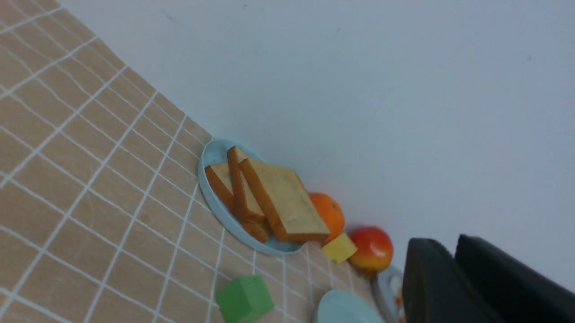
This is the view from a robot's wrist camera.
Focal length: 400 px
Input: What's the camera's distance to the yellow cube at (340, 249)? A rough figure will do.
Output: about 61 cm
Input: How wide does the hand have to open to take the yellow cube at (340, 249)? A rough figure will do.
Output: about 4 cm
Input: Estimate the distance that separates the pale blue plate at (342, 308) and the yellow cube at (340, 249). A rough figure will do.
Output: about 10 cm
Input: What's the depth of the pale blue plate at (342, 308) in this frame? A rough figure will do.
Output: about 53 cm
